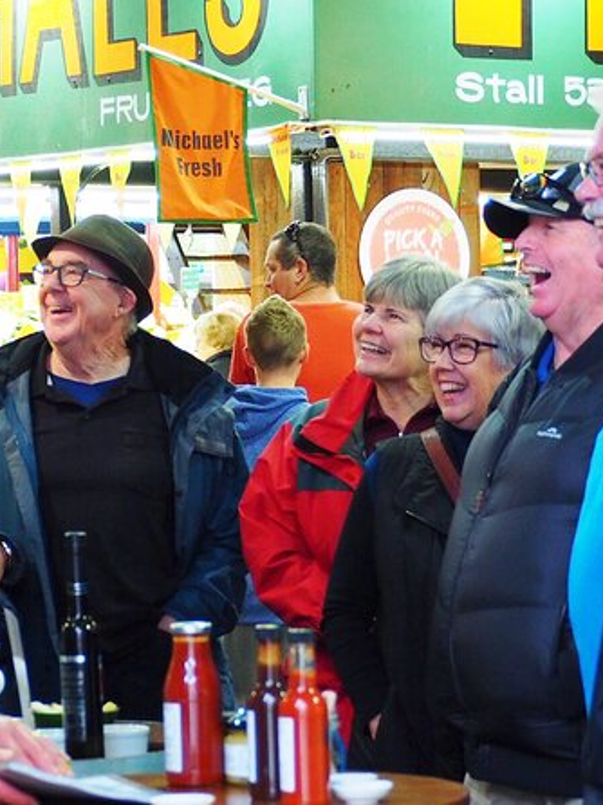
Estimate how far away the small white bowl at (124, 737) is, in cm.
371.7
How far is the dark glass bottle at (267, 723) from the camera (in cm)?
326.8
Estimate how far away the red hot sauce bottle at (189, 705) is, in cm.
337.5
